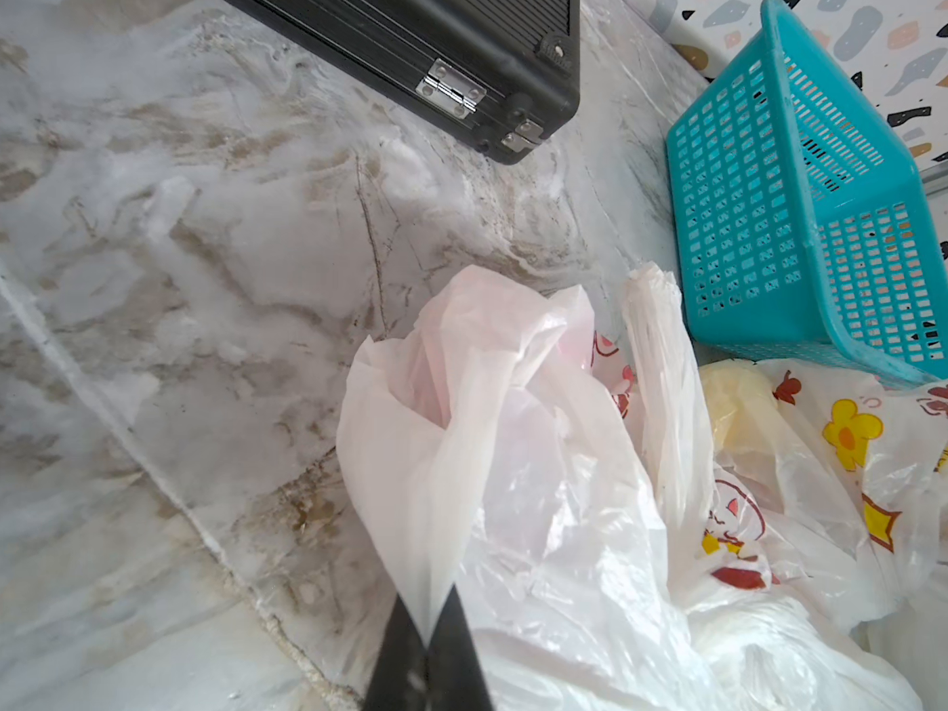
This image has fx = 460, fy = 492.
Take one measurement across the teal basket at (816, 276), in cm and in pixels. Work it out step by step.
Actual size ≈ 22.4 cm
Edge pixels: (753, 38), (834, 365)
Apparent size = √((834 - 753)² + (365 - 38)²) = 337 px
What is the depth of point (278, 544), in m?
0.181
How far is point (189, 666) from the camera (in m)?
0.158
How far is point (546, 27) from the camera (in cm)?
24.6
